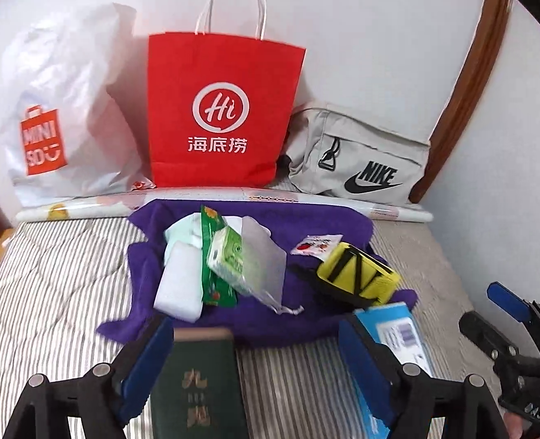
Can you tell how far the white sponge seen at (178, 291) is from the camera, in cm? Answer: 23.8
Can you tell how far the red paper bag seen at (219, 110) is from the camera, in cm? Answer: 35.5
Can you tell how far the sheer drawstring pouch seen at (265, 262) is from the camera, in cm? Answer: 31.6
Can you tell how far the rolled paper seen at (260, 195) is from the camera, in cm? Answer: 40.9
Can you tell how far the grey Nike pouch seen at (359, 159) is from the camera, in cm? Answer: 44.3
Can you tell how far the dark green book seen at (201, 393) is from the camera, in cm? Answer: 15.9
